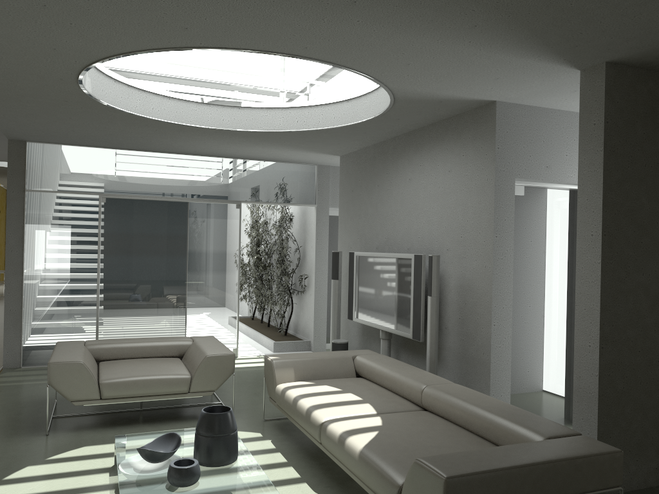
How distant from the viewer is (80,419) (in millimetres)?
4853

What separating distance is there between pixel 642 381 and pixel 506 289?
1190mm

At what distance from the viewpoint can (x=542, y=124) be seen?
4.67 metres

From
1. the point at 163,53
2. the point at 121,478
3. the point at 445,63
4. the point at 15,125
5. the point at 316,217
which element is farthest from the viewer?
the point at 316,217

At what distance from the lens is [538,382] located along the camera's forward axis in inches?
193

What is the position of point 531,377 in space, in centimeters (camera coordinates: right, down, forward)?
(173, 111, 487)

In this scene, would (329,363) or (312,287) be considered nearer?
(329,363)

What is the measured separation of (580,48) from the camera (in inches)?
131

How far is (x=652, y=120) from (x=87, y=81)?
13.4ft

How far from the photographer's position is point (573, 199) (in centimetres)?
503

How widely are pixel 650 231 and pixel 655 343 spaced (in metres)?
0.73

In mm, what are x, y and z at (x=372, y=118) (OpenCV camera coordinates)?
(387, -1166, 5157)

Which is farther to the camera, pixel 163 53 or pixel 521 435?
pixel 163 53

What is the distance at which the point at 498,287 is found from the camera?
4.52 meters

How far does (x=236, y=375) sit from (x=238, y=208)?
2294 millimetres

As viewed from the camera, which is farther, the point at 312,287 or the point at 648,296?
the point at 312,287

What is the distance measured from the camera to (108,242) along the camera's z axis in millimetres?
7114

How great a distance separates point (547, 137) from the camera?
469 centimetres

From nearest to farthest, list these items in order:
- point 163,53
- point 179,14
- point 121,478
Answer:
point 179,14 < point 121,478 < point 163,53

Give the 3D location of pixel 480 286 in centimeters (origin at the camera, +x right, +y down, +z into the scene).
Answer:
(123, 32, 464)

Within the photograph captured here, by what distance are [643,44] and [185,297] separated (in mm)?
5889

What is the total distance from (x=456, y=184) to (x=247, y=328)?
5.50 metres

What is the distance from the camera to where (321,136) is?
6.10 meters
